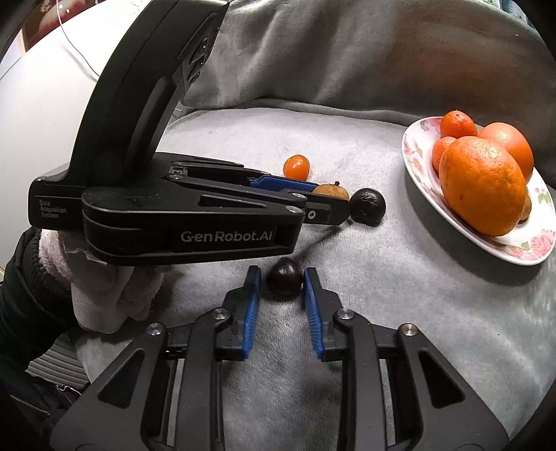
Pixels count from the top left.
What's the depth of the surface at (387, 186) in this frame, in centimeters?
The camera is 16.2cm from the surface at (387, 186).

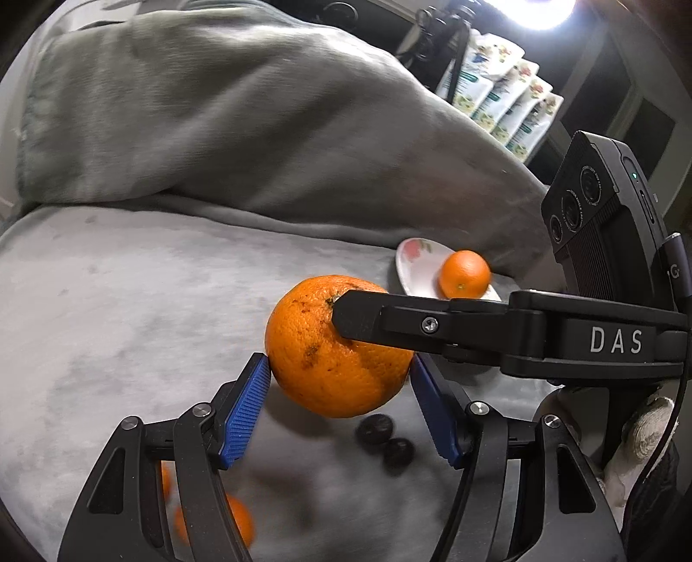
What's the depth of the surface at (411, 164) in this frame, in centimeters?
The camera is 24.4cm from the surface at (411, 164).

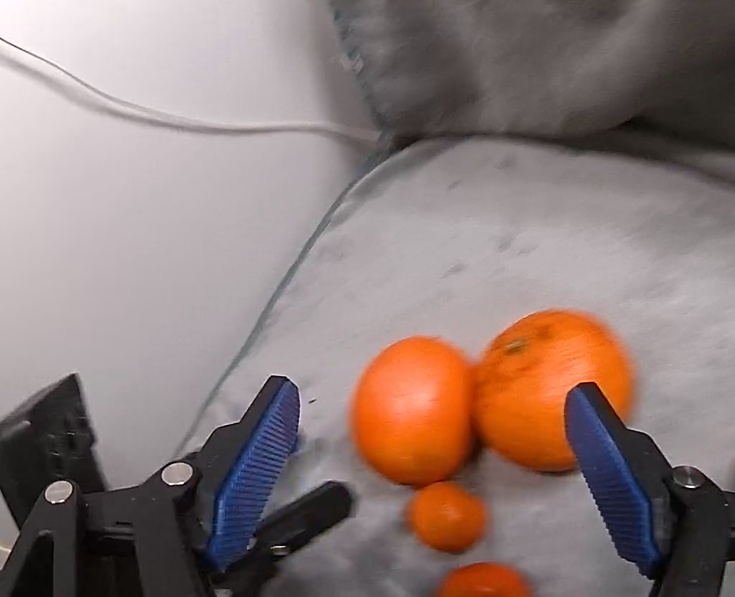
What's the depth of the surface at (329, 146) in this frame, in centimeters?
The camera is 37.8cm from the surface at (329, 146).

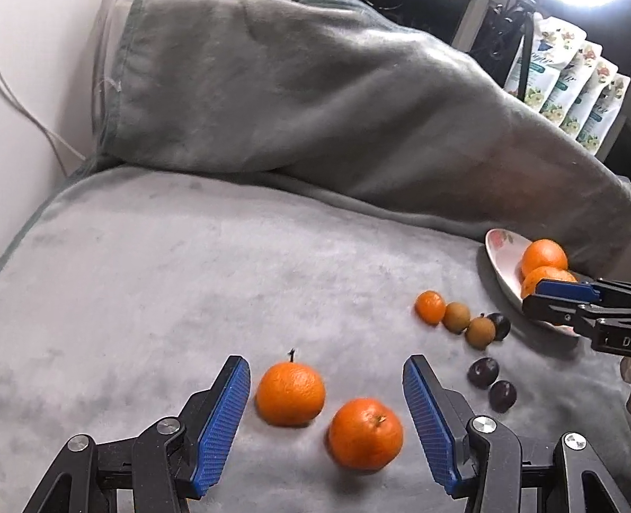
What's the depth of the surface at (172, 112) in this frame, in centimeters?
The camera is 28.1cm from the surface at (172, 112).

